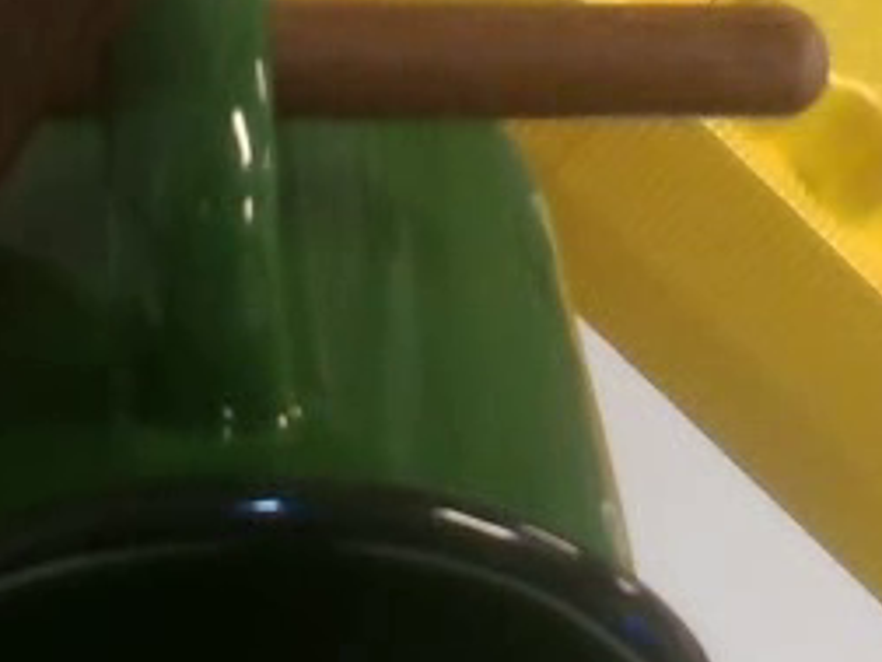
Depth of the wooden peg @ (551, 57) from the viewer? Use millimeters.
167 mm.
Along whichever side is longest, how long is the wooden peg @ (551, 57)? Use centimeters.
Looks like 4.4 cm.
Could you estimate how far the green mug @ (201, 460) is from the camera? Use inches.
6.3 in.
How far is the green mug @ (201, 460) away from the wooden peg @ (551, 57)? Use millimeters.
It's about 42 mm.
